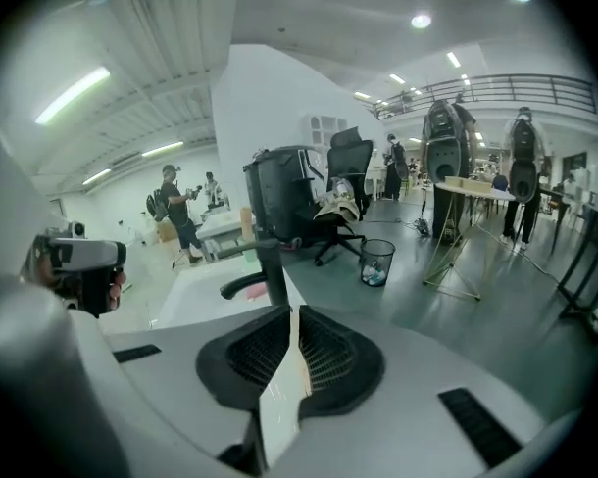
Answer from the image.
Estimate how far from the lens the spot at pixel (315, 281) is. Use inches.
Its depth is about 45.3 inches.
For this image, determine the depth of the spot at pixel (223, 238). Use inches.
I'd say 44.3 inches.
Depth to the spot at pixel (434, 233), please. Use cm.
Around 137.4 centimetres.
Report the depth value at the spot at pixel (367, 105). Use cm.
Close to 471.5 centimetres.
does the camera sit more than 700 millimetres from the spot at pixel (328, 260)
Yes.
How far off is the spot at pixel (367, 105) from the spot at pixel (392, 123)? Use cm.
That's roughly 153.1 centimetres.
